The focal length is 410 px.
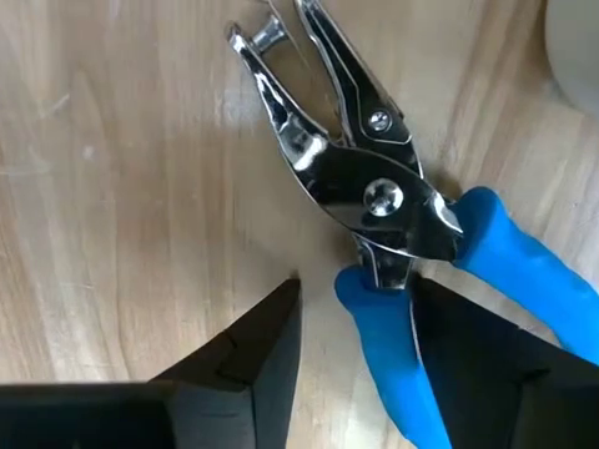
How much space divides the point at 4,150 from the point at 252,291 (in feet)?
0.209

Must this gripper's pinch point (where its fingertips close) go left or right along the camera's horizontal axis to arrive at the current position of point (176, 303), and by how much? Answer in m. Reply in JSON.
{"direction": "left", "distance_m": 0.050}

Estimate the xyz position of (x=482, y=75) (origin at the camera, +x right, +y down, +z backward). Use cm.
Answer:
(4.0, -3.2, -8.5)

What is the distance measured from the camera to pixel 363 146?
0.268ft

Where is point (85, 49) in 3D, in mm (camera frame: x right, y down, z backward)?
(-43, -35, -83)

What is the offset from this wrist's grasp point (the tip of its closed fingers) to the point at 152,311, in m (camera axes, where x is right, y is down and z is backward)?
(-0.056, 0.004, 0.000)

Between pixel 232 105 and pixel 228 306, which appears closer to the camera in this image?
pixel 232 105

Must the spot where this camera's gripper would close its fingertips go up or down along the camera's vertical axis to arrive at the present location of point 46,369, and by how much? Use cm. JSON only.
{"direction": "down", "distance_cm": 2.2}

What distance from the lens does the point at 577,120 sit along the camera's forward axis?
0.289 feet

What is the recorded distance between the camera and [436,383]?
0.289ft

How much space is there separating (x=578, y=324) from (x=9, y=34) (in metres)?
0.137

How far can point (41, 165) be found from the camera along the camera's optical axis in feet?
0.303

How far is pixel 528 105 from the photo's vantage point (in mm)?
87

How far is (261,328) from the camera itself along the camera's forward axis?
0.246 ft

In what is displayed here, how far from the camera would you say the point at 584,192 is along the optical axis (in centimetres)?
9.5

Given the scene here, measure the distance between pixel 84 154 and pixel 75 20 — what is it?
0.027 m

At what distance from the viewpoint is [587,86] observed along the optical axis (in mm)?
76

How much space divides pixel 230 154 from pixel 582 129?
3.20 inches

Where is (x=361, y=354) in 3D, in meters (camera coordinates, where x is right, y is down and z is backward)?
(0.018, 0.038, -0.116)

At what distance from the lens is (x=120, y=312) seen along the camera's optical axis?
0.356ft

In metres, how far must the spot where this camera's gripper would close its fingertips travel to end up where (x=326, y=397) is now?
0.038

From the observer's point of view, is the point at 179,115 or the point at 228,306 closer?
the point at 179,115
